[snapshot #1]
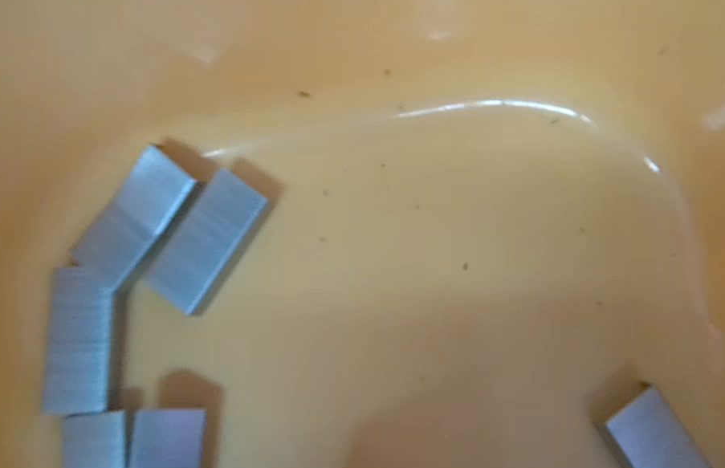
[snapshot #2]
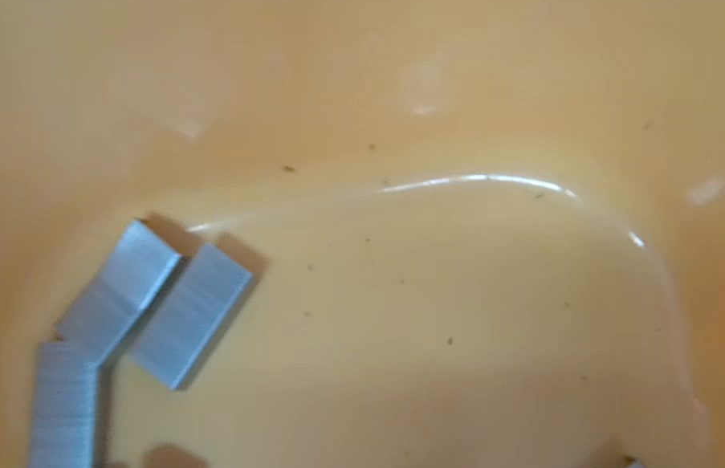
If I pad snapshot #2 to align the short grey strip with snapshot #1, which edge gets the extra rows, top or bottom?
Bottom.
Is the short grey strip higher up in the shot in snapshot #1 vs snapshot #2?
Yes.
